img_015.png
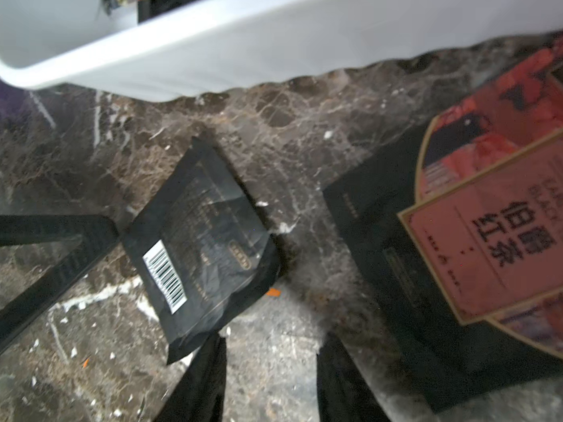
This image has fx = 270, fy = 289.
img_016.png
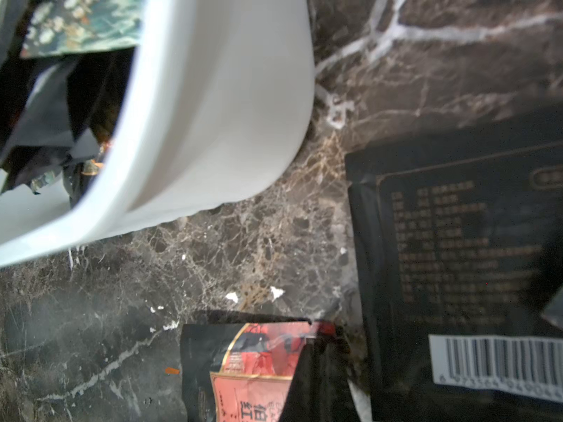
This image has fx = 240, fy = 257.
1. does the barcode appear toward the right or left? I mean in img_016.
Right
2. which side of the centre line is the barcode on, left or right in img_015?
Left
